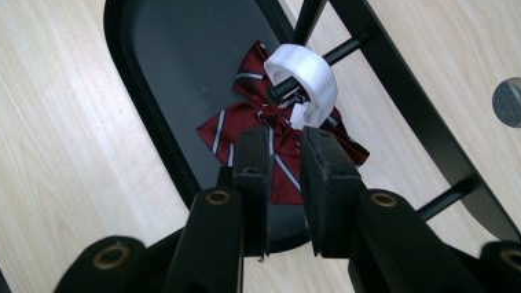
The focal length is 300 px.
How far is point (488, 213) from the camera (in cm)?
9.6
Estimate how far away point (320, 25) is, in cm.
29.5
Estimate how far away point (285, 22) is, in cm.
28.1
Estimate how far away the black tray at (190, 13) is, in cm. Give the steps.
Actual size: about 16.5 cm
Edge pixels: (132, 97), (286, 20)
Size in pixels = sqrt((286 - 132)^2 + (97 - 20)^2) = 172 px
Distance = focal length * actual size / size in pixels = 300 * 16.5 / 172 = 28.8 cm
